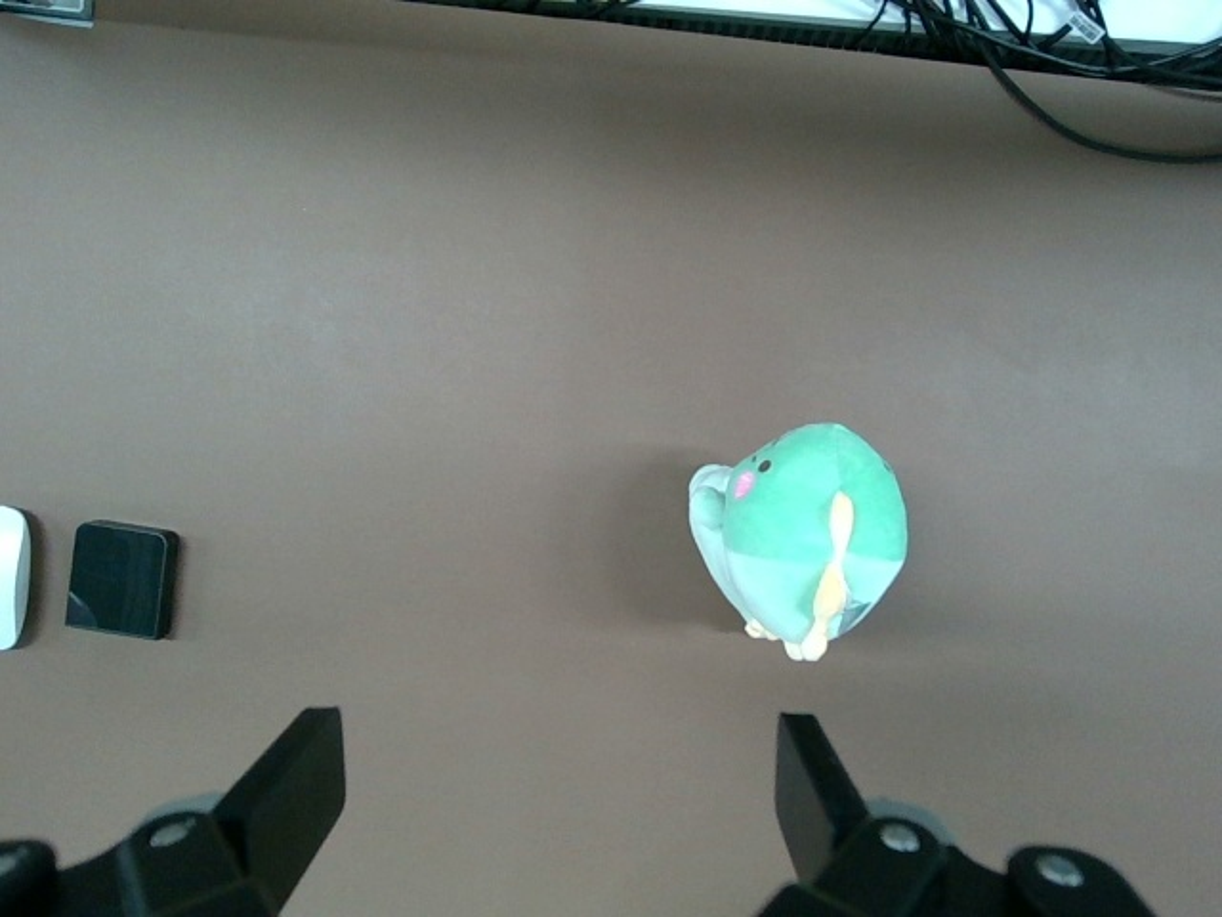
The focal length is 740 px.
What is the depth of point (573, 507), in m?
0.569
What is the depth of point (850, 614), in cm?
39.4
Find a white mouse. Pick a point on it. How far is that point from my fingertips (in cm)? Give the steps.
Where the fingertips would meet: at (567, 730), depth ~ 16.4 cm
White mouse: at (14, 533), depth ~ 55.8 cm
Ahead = object depth - fingertip depth = 55.8 - 16.4 = 39.4 cm
Right of the fingertips ~ -44.8 cm
Down from the fingertips ~ -0.4 cm
Distance = sqrt(ahead**2 + right**2 + down**2) = sqrt(39.4**2 + (-44.8)**2 + (-0.4)**2) = 59.7 cm
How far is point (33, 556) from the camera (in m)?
0.577
